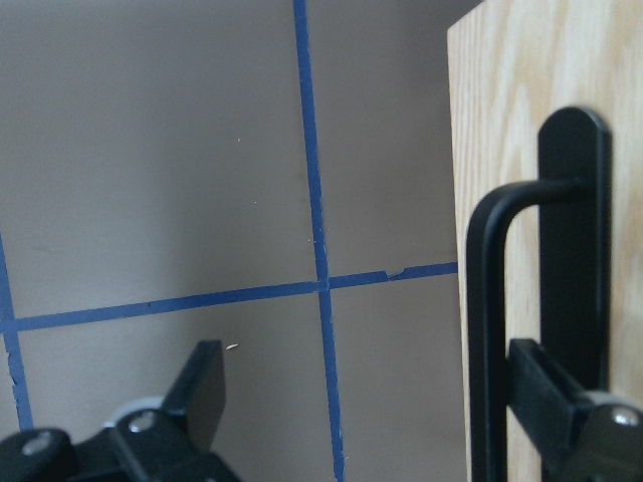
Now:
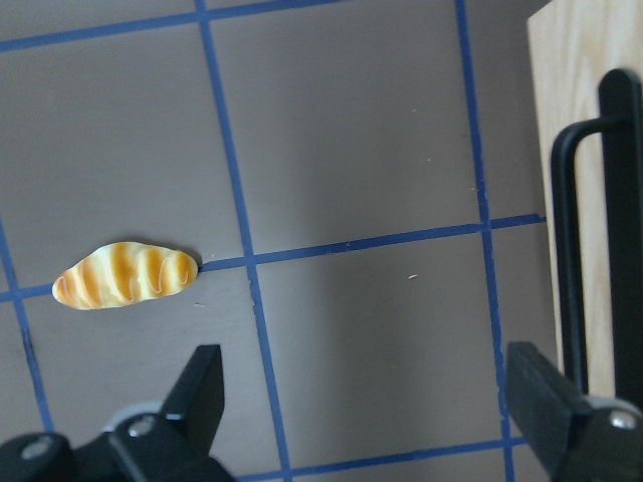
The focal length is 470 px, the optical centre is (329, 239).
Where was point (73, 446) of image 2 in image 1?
on the gripper
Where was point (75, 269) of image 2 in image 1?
out of view
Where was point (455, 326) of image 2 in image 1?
[286, 408]
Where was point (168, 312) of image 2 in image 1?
out of view
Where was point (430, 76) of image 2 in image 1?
[255, 99]
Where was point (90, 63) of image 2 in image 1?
out of view
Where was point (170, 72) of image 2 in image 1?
out of view
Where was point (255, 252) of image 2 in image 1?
[17, 315]
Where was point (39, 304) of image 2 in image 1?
out of view
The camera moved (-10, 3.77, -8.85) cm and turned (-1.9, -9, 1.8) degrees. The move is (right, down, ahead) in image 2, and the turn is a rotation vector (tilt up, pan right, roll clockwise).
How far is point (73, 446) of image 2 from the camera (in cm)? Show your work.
Same point in image 1: it moves with the camera, so can't triangulate
Estimated depth ≈ 9.9 cm
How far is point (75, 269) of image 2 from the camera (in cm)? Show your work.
Same point in image 1: out of view, so can't triangulate
Estimated depth ≈ 44.0 cm
